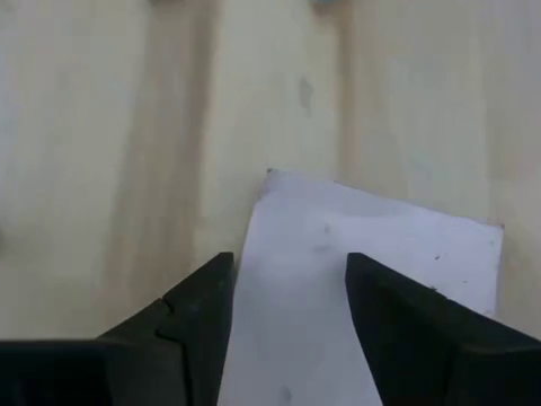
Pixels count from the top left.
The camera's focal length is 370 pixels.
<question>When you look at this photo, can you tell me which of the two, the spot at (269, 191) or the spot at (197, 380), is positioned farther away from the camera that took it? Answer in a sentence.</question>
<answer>The spot at (269, 191) is the farther one.</answer>
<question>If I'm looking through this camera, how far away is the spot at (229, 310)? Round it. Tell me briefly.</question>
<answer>Around 9 centimeters.</answer>
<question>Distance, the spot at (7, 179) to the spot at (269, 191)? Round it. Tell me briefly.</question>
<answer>Roughly 8 centimeters.</answer>
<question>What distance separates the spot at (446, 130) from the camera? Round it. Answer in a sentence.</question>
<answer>It's 12 centimeters away.</answer>
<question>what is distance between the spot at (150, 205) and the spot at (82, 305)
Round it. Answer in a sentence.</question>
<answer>It's about 4 centimeters.</answer>
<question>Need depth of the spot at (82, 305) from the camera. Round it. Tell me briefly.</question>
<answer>Roughly 11 centimeters.</answer>
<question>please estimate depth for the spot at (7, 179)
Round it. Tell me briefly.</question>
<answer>11 centimeters or so.</answer>
